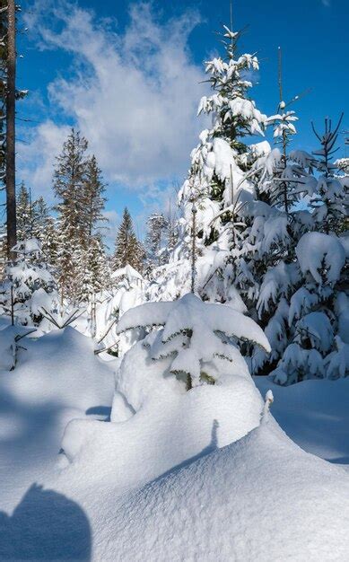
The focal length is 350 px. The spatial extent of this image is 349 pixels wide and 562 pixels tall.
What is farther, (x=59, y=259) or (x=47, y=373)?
(x=59, y=259)

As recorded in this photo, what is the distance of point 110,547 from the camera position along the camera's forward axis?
1668mm

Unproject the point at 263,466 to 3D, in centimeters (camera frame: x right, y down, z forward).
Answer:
(38, 79, 149)

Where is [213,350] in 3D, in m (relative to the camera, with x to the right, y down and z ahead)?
(0.31, 0.55, 2.75)

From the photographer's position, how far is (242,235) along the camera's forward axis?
6.98 meters

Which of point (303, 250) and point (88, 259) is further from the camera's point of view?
point (88, 259)

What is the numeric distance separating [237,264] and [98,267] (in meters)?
22.2

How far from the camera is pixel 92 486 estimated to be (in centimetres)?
231

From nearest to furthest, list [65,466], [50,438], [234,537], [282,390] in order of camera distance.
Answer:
[234,537] → [65,466] → [50,438] → [282,390]

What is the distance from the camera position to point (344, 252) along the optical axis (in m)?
5.32

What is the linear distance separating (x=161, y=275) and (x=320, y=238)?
4114 mm

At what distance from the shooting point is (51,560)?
1775mm

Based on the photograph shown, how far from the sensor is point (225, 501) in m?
1.39

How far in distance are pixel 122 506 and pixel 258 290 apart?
4.99 m

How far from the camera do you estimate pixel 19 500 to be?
7.57ft

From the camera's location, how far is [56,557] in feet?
5.86

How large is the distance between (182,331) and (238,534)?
1.62 meters

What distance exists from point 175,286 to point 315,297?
3205 millimetres

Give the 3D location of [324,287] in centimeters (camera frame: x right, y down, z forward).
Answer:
(243, 11, 564)

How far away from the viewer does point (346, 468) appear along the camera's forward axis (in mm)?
1764

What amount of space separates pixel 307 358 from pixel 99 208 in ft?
93.6

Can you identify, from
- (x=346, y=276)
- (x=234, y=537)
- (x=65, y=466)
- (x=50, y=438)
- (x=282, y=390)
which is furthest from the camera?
(x=346, y=276)

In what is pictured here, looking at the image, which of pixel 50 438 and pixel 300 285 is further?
pixel 300 285
